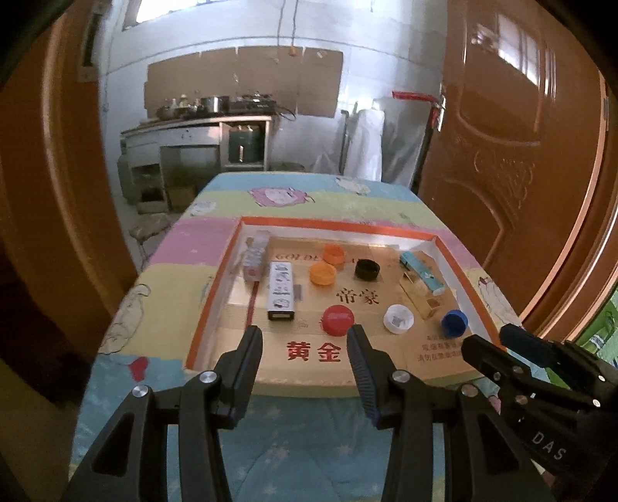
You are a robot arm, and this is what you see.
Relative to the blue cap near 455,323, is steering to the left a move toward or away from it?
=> away from
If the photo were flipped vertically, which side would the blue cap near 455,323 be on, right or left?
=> right
